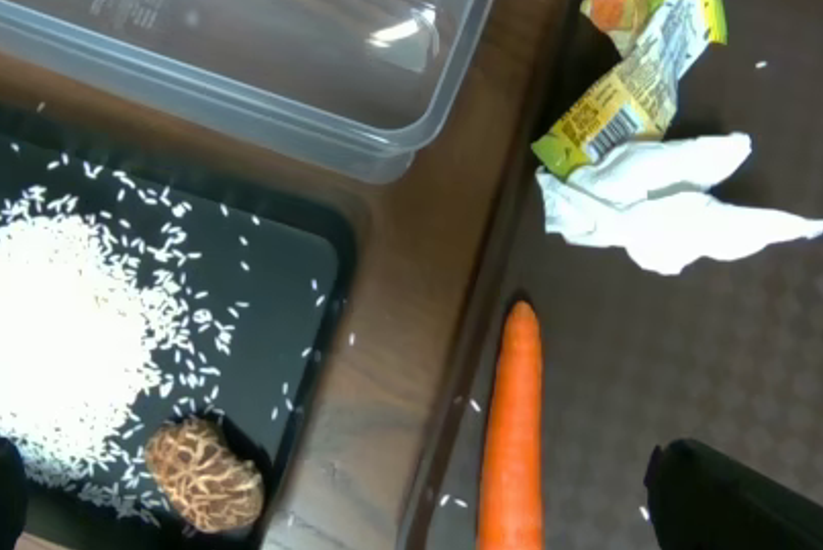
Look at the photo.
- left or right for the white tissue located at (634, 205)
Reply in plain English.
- The white tissue located at (634, 205) is positioned to the gripper's right.
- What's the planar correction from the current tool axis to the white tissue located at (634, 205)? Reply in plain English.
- The sideways and vertical offset from the gripper's axis to the white tissue located at (634, 205) is 14.4 cm right and 5.6 cm down.
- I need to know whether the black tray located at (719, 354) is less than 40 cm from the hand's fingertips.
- Yes.
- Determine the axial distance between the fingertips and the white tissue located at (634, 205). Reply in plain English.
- The fingertips would come level with the white tissue located at (634, 205) after a forward move of 23.0 cm.
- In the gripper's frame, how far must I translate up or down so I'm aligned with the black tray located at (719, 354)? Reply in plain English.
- In the gripper frame, the vertical correction needed to align with the black tray located at (719, 354) is 13.1 cm down.
